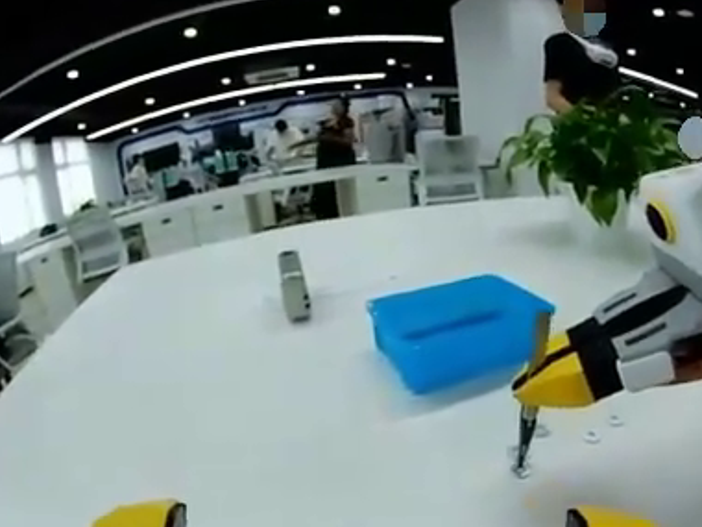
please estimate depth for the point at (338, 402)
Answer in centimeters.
roughly 34.3 centimeters
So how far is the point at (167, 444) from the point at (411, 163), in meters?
roughly 3.076 meters
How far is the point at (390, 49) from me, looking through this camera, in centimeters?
roughly 503.0 centimeters
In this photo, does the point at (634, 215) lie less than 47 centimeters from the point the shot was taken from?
no
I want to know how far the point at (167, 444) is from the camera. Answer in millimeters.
roughly 304 millimeters
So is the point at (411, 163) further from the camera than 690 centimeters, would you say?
no
